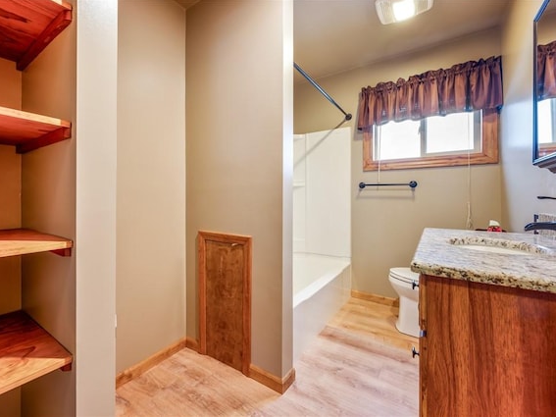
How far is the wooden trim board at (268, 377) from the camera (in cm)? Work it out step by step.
Edge pixels: (247, 375), (294, 379)
Real size ≈ 28.9 cm
Size in the image = sqrt((294 - 247)^2 + (379 - 375)^2) = 47 px
Focal length ≈ 260 px
Distance from the camera = focal length * real size / size in the image = 260 * 28.9 / 47 = 159.9 cm
